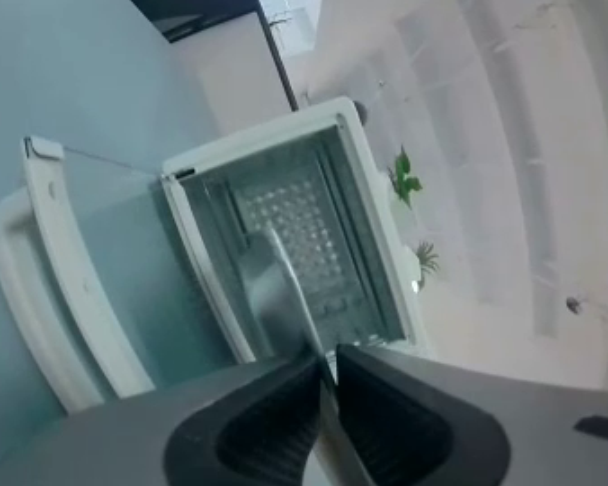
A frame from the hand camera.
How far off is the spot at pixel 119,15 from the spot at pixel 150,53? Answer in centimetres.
Roughly 9.5cm.
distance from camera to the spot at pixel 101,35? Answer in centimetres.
I'd estimate 23.7cm.
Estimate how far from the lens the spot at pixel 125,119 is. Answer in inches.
The depth is 10.6in.
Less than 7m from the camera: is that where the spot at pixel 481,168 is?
yes
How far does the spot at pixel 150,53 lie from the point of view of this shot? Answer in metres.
Close to 0.378m.
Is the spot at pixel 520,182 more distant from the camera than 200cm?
yes
